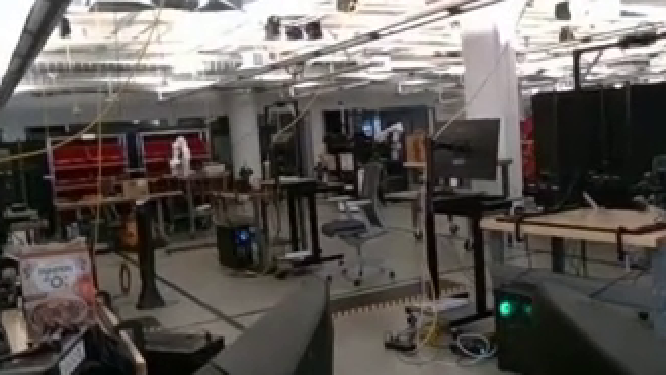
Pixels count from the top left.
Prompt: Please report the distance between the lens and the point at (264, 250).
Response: Somewhere near 6.12 metres.

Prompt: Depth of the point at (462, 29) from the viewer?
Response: Around 5.69 metres.

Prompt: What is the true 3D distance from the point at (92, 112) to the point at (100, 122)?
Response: Somewhere around 0.25 metres.

